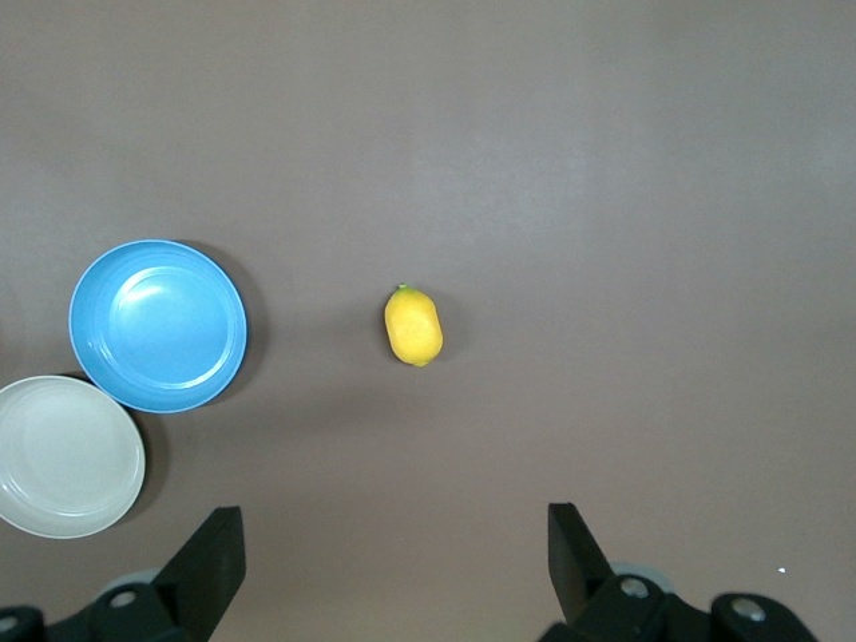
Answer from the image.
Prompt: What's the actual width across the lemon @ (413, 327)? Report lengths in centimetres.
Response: 5.8cm

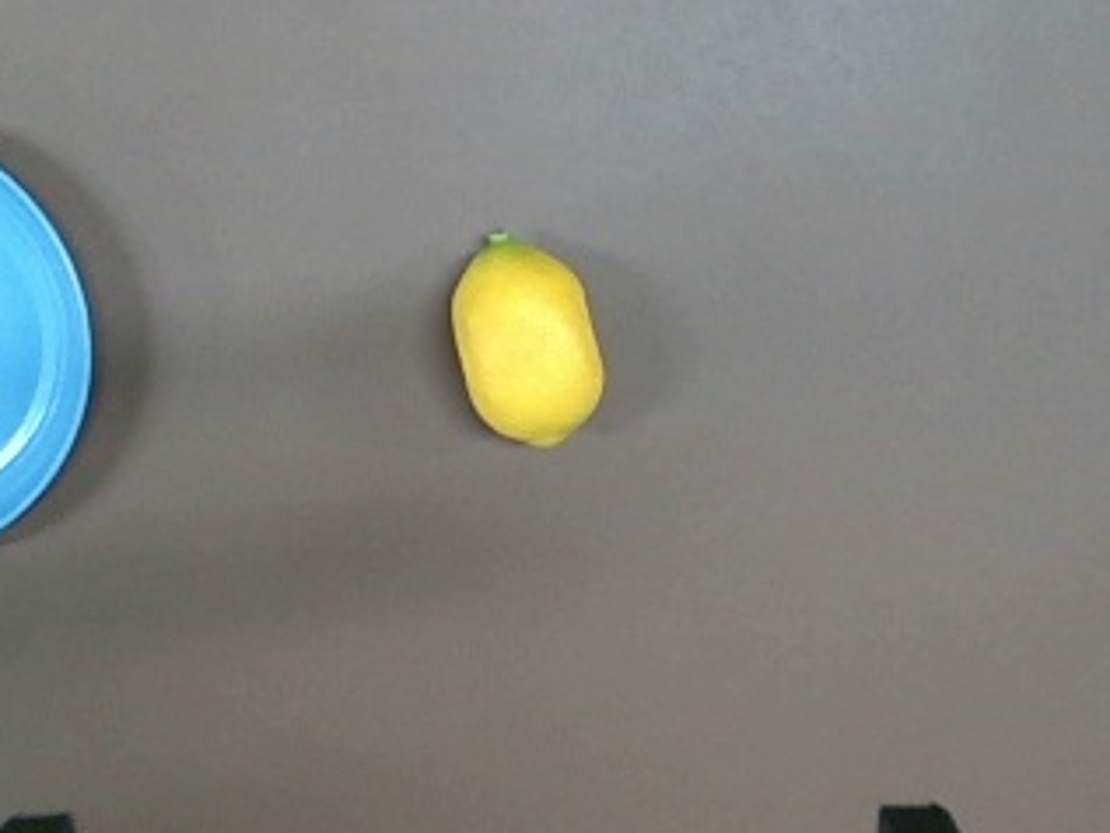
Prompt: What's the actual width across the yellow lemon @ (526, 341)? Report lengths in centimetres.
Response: 5.8cm

